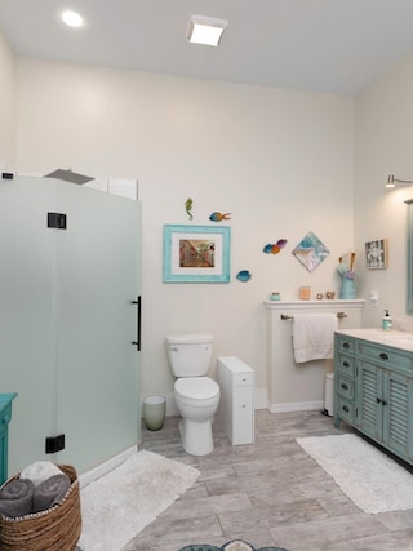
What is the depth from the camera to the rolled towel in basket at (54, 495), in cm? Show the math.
Opposite edges: (32, 503), (71, 480)
Real span across the view: about 19.5 cm
Apparent span = sqrt((71 - 32)^2 + (503 - 480)^2) = 45 px
Focal length: about 340 px
Depth = focal length * real span / apparent span = 340 * 19.5 / 45 = 147.3 cm
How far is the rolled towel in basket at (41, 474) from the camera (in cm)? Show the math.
Opposite edges: (21, 479), (55, 464)
Real span across the view: about 17.1 cm
Apparent span = sqrt((55 - 21)^2 + (479 - 464)^2) = 37 px
Depth = focal length * real span / apparent span = 340 * 17.1 / 37 = 157.1 cm
